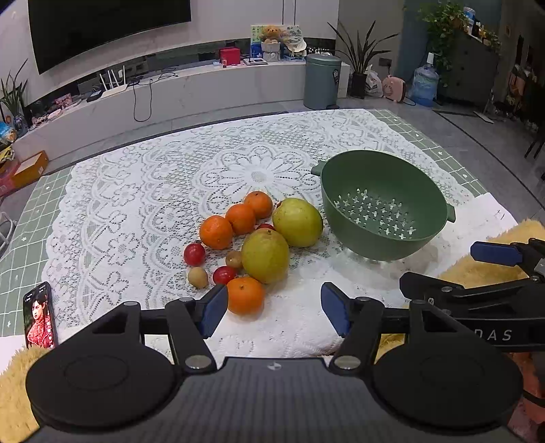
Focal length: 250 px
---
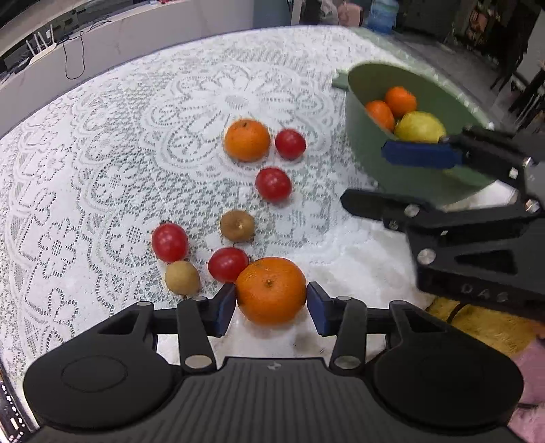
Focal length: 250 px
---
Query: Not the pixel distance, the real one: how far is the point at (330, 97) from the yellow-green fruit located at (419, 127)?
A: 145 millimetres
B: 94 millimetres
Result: A
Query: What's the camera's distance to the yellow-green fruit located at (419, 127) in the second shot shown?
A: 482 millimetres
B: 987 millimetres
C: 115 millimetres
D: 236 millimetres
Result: D
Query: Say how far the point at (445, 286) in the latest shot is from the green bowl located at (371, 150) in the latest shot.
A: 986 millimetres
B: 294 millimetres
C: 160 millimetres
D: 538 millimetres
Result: C
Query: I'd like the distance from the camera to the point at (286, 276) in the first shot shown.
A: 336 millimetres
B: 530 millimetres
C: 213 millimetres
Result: A
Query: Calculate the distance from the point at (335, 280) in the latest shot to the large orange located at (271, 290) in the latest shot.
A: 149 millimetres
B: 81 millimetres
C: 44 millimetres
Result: B
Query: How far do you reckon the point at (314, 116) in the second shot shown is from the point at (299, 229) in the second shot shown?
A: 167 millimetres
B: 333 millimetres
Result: A
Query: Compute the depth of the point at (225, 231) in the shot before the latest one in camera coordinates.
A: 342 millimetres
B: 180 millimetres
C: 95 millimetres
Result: A
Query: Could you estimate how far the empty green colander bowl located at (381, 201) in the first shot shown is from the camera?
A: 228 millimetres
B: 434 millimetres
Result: B
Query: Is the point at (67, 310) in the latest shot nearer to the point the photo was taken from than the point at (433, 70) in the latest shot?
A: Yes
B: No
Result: A
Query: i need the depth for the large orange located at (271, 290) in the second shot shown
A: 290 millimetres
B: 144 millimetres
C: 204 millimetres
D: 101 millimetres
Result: B
